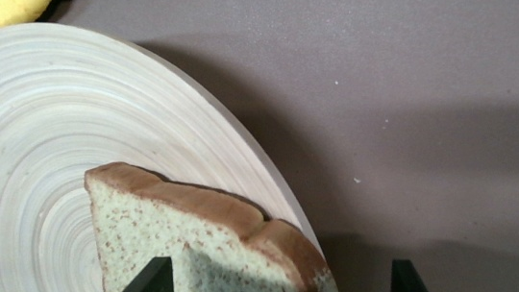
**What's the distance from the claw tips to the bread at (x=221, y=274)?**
3.5 cm

